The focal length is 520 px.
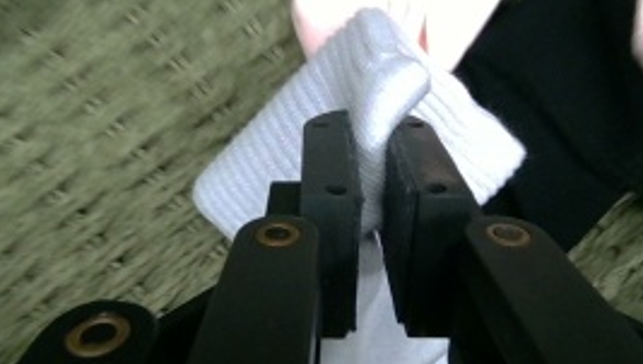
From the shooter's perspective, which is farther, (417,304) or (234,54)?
(234,54)

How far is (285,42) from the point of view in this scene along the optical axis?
0.544 feet

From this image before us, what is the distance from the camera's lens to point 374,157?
0.105 m

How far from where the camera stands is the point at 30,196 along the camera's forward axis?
6.44 inches

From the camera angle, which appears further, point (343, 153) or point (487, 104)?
point (487, 104)

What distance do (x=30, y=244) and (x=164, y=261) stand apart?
0.042 meters

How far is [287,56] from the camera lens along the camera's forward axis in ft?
0.544

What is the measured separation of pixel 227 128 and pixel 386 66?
0.075 m

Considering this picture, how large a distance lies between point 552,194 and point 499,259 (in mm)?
99

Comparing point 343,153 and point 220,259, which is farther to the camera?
point 220,259

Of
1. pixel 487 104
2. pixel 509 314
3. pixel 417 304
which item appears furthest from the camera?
pixel 487 104

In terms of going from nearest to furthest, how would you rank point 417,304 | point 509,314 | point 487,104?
point 509,314 → point 417,304 → point 487,104

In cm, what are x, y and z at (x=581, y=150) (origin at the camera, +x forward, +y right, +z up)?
(15.4, 7.7, 0.9)

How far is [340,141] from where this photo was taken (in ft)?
0.326

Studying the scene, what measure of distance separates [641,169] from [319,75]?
10.1 cm

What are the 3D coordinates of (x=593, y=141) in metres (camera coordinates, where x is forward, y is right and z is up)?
(0.153, 0.081, 0.012)

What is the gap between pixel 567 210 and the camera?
16.0 cm

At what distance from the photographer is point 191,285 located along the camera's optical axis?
16.7cm

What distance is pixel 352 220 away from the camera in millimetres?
83

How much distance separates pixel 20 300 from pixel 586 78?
185 millimetres

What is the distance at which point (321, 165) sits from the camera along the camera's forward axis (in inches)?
3.59

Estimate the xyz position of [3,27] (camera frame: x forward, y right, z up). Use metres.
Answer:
(0.161, -0.099, 0.048)

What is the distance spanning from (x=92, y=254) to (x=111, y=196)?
0.062ft
